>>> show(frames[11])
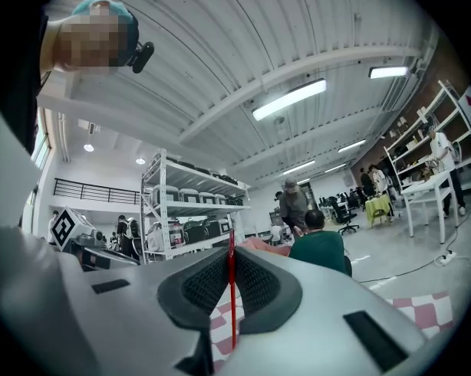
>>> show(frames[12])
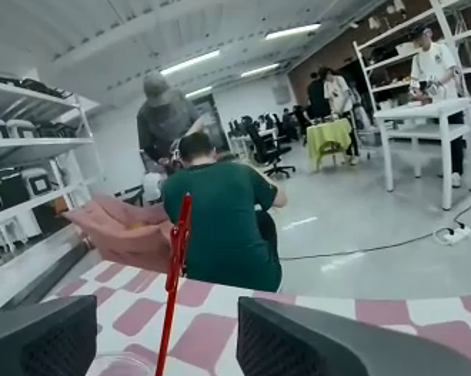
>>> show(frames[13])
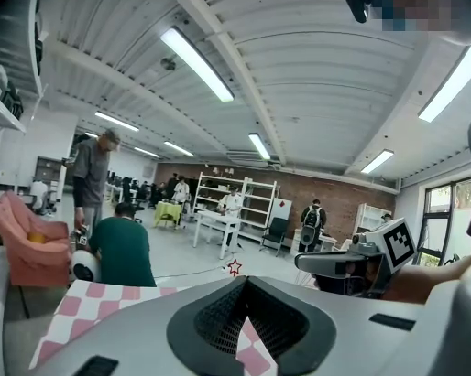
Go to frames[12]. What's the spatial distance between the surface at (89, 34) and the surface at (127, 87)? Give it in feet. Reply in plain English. ~7.7 ft
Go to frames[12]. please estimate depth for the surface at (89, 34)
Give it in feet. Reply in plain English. 6.8 ft, roughly.
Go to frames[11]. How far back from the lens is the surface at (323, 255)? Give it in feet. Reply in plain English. It's about 2.3 ft away.
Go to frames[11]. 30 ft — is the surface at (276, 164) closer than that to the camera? Yes.
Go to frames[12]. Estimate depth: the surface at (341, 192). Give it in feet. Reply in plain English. It's about 8.5 ft away.
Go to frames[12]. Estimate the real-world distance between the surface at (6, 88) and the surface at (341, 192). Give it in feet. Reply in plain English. I get 11.0 ft.
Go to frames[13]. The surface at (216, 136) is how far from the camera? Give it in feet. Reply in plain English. 13.2 ft.
